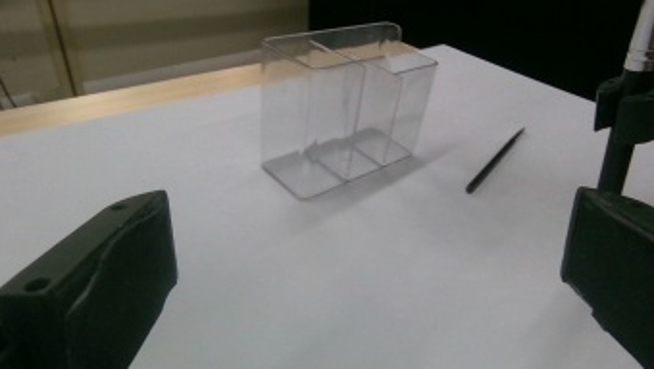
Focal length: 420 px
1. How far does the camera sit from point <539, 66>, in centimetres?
93.4 centimetres
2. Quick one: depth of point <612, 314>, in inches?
3.1 inches
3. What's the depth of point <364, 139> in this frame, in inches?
12.2 inches
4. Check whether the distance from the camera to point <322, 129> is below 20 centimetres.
no
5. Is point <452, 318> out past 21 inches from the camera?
no
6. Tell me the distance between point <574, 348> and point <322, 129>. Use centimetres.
19.2 centimetres
